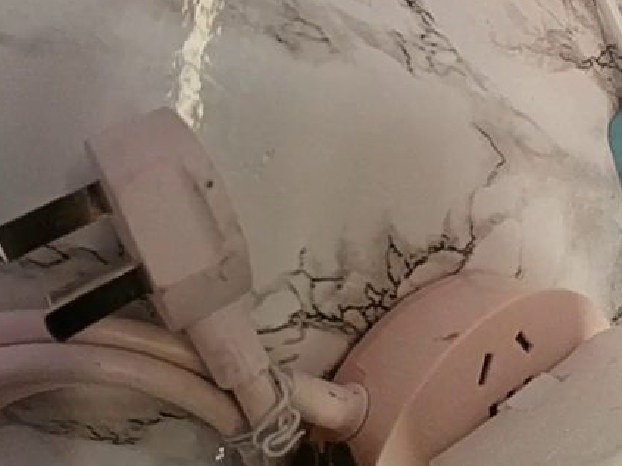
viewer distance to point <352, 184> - 12 cm.
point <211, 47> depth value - 10 cm.
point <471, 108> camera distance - 13 cm.
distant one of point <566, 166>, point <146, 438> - Point <566, 166>.
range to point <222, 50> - 10 cm.
